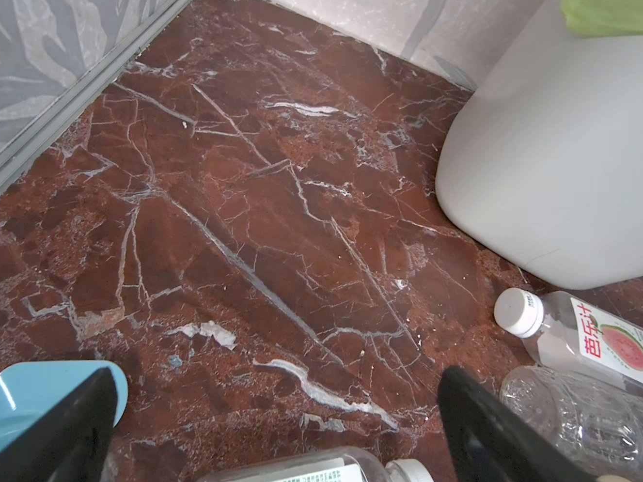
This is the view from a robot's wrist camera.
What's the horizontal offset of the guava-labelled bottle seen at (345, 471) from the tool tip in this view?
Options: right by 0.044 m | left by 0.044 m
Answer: right by 0.044 m
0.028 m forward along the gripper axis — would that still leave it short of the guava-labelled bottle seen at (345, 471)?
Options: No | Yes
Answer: Yes
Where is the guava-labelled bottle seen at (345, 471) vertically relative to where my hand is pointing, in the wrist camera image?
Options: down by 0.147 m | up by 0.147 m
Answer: down by 0.147 m
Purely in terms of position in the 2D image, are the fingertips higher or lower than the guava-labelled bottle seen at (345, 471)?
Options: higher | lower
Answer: higher
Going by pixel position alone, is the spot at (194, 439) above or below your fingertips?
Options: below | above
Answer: below
